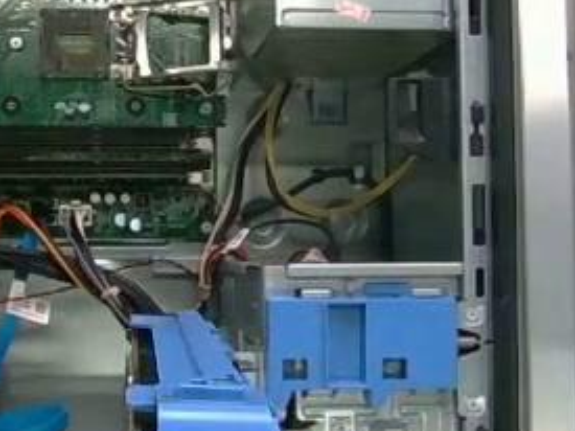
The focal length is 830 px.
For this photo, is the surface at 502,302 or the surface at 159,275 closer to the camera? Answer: The surface at 502,302 is nearer the lens.
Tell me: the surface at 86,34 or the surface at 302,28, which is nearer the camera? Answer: The surface at 302,28 is closest.
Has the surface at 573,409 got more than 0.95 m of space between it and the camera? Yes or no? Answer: No
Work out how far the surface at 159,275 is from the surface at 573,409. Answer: Around 0.284 m.
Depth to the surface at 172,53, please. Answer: I'd estimate 0.502 m.
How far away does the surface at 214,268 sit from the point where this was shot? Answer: Somewhere near 0.473 m.
